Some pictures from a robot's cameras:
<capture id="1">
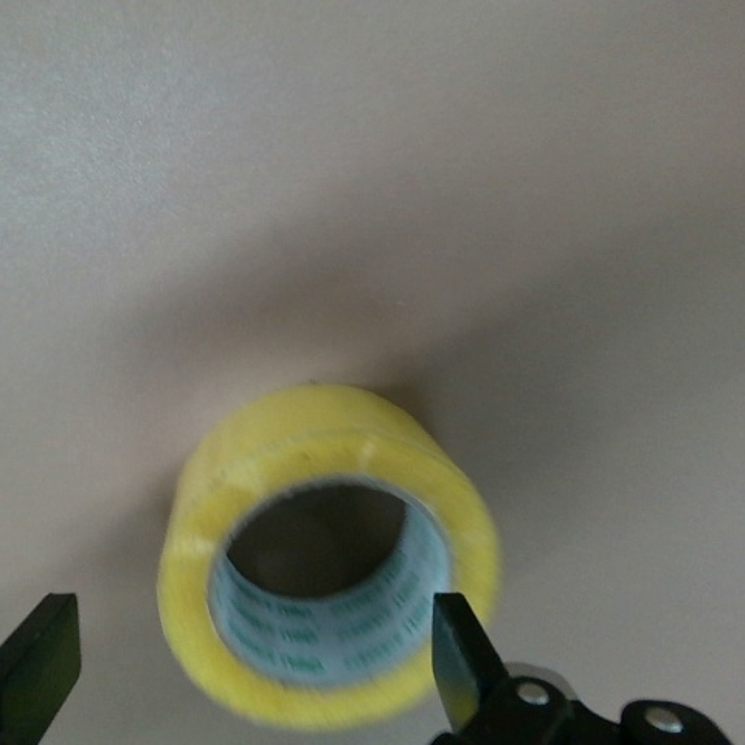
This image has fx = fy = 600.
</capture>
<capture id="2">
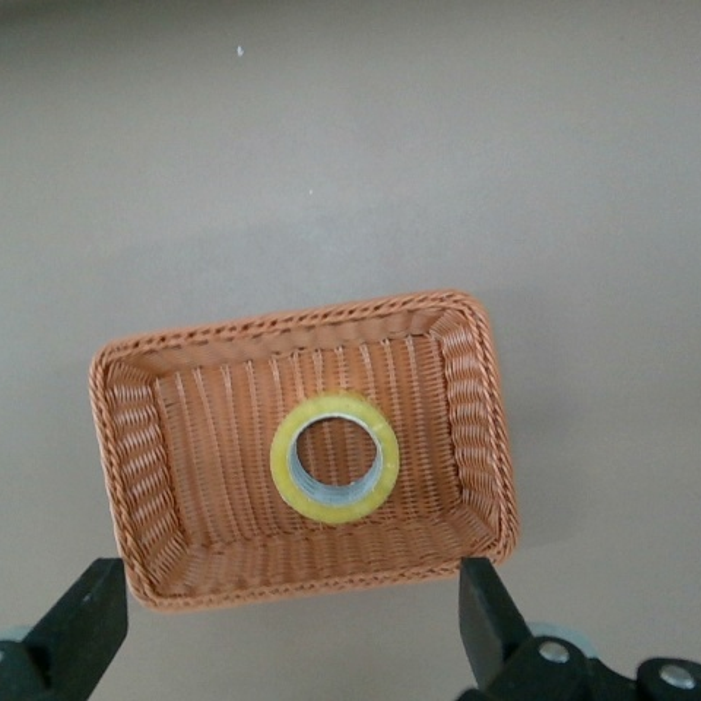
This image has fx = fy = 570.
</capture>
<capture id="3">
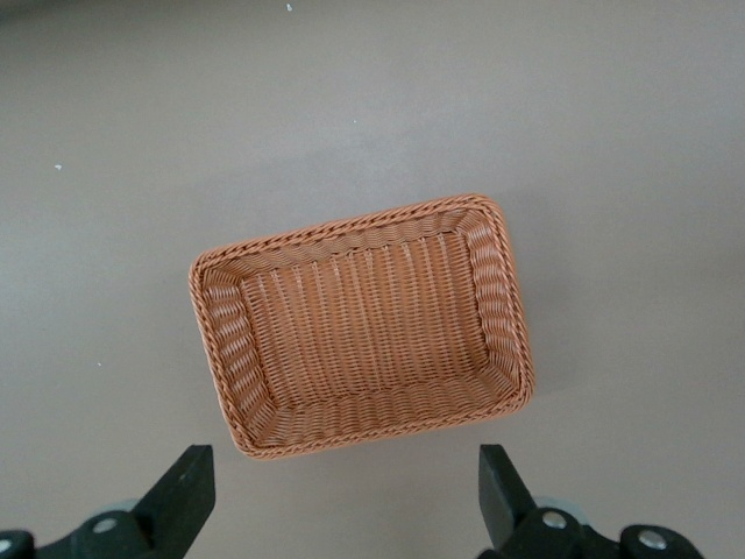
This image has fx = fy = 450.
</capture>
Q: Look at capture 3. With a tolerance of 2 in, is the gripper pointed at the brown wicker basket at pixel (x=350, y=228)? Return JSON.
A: {"answer": false}
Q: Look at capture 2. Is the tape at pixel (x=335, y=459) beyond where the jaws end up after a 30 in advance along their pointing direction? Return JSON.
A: {"answer": false}
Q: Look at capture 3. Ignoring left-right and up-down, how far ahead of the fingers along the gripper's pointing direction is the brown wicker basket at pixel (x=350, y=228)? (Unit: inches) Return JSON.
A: {"answer_in": 12.5}
